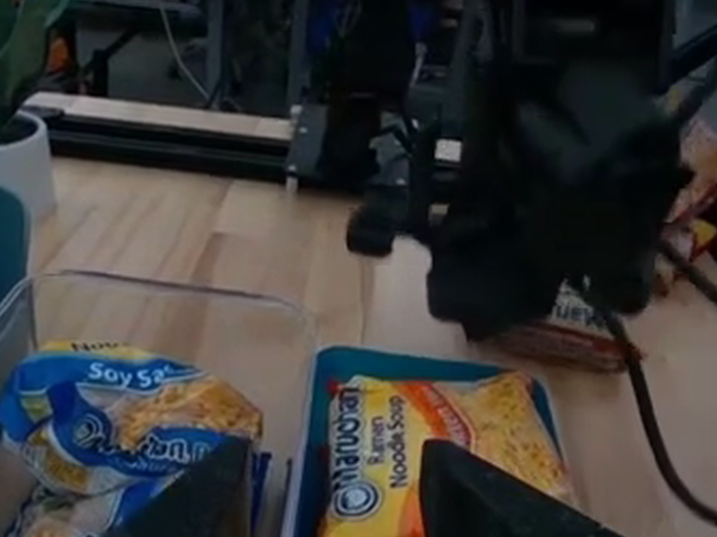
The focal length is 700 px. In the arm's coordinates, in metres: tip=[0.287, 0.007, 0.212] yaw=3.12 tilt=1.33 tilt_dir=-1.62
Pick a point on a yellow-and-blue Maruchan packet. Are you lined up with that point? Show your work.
Yellow-and-blue Maruchan packet: pixel (114, 413)
Where the gripper would land if lowered vertically: below the image
Offset right in the image ≈ -0.075 m
Offset up in the image ≈ 0.162 m
Image right, in the arm's axes = (cos(yaw), sin(yaw)) = (cos(3.12), sin(3.12)) = (-1.000, 0.022)
Image up, in the arm's axes = (-sin(yaw), cos(yaw)) = (-0.022, -1.000)
Move = offset right × image right + offset up × image up = -0.075 × (-1.000, 0.022) + 0.162 × (-0.022, -1.000) = (0.071, -0.164) m
Target = tip + move = (0.287, 0.007) + (0.071, -0.164) = (0.358, -0.157) m
Distance to move = √(0.071² + (-0.164)²) = 0.179 m
Lined up (within 0.02 m)? 0.179 ≥ 0.02, so no
